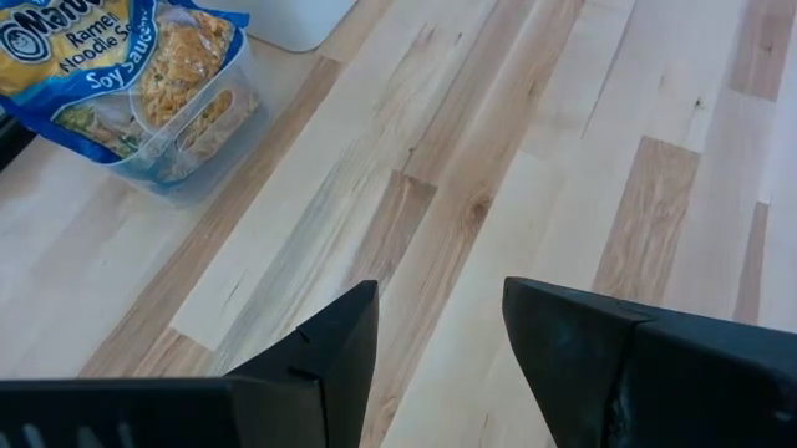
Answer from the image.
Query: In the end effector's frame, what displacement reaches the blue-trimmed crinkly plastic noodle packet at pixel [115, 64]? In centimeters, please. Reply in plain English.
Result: Move the gripper 18.0cm to the left, 6.6cm up and 15.7cm forward.
